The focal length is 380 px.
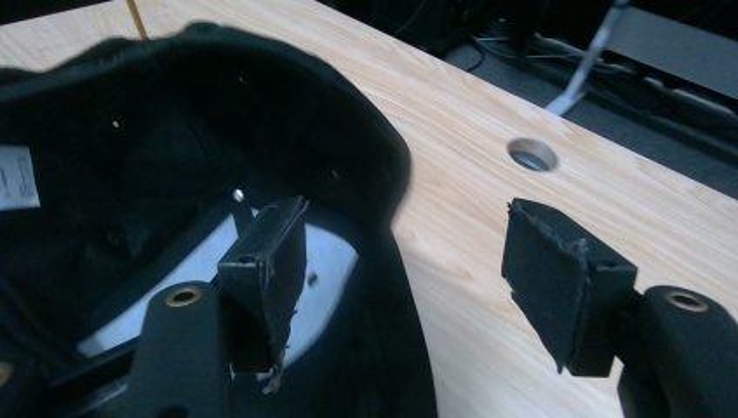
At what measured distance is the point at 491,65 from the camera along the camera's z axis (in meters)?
1.748

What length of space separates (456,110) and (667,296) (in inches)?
14.51

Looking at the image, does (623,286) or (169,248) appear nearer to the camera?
(623,286)

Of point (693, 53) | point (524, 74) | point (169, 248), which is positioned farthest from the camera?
point (524, 74)

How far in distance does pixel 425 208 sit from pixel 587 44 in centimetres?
197.4

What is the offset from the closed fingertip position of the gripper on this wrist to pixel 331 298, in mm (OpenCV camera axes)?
(-33, 53, 136)

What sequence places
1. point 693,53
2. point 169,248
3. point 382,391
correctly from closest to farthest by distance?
1. point 382,391
2. point 169,248
3. point 693,53

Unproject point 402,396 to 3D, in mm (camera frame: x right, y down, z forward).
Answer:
(19, 104, 209)

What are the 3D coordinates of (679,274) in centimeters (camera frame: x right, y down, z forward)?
(24.1, 5.1, 29.1)

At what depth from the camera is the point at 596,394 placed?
22.6 cm

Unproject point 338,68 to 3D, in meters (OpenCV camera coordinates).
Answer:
(-0.035, -0.163, 0.441)

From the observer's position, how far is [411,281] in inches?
10.44

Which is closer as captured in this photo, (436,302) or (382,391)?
(382,391)

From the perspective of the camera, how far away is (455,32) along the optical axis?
5.635 feet

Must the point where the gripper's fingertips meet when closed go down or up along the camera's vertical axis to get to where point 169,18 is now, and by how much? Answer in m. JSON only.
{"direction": "up", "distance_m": 0.252}

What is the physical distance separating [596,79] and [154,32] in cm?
188.7

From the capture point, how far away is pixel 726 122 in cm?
161.0

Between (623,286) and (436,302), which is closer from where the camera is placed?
(623,286)

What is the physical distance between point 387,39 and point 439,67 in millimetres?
89

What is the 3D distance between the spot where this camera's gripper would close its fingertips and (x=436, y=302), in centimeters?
15.9

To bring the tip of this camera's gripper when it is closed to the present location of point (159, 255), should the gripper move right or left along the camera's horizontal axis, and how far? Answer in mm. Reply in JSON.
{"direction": "left", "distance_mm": 146}

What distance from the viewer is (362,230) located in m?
0.285

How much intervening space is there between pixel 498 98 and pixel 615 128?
1.384 metres

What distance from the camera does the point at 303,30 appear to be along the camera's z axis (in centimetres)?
49.6

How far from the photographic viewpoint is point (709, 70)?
49.61 inches

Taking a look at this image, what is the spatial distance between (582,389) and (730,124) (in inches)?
79.52

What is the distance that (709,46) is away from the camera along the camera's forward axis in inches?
48.18
